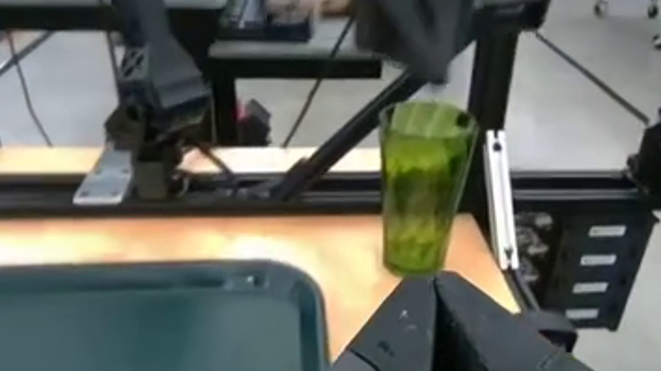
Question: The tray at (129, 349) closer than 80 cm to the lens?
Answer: Yep

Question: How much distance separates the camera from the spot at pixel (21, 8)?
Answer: 97.3 cm

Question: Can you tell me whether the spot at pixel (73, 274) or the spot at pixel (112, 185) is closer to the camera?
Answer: The spot at pixel (73, 274)

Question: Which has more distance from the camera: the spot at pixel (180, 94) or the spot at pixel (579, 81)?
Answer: The spot at pixel (579, 81)

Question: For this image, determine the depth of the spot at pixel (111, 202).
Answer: 66.7 cm

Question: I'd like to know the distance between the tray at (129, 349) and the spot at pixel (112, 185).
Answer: 24.7 cm

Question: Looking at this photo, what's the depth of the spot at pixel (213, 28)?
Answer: 100.8 cm

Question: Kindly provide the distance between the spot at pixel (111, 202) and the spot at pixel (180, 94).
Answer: 14.6 cm

